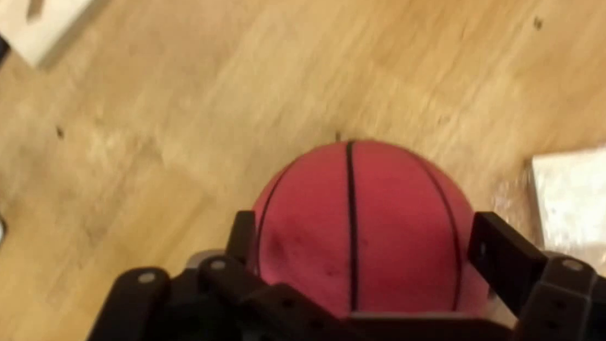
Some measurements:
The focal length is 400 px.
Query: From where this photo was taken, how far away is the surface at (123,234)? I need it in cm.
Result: 27.5
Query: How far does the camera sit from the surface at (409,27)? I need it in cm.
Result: 26.2
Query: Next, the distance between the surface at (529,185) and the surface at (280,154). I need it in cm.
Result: 15.5
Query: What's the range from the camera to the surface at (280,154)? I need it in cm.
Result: 26.7
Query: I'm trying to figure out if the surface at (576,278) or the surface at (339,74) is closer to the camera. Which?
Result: surface at (576,278)
